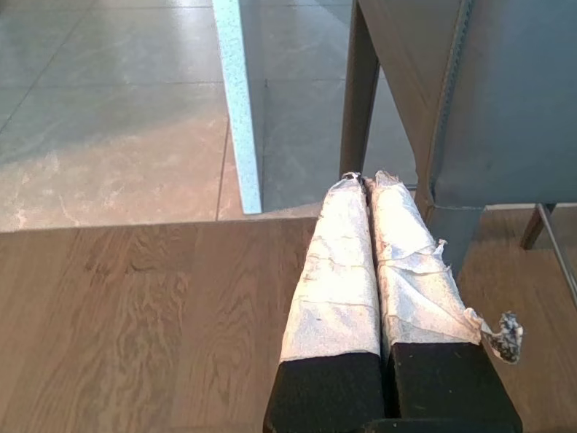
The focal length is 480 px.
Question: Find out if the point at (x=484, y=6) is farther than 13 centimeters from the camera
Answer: yes

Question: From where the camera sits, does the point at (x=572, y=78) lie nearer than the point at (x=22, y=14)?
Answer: yes

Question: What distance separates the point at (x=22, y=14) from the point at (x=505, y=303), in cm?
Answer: 202.0 centimeters

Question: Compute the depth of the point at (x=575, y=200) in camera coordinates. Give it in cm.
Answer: 30.5 centimeters

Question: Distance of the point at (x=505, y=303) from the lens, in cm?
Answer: 88.4 centimeters

